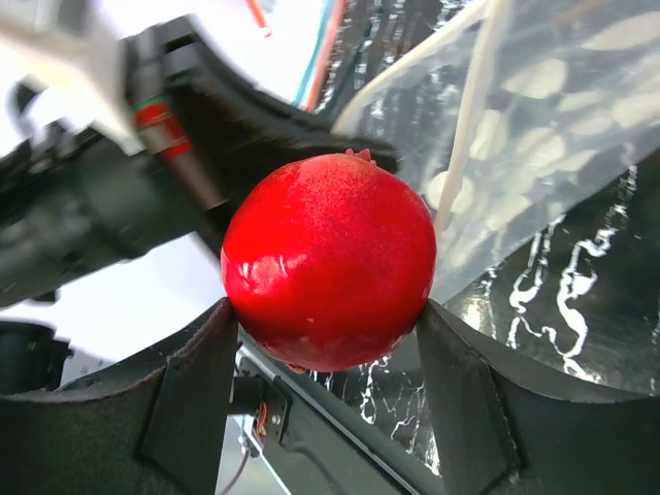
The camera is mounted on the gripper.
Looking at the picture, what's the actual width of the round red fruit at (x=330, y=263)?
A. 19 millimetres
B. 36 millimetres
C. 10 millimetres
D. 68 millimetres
D
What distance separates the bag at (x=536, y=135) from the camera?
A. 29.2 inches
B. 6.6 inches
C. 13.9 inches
C
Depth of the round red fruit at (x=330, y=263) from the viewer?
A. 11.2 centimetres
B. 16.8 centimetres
A
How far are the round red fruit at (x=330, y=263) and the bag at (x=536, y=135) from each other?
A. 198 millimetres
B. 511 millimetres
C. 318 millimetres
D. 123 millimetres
C
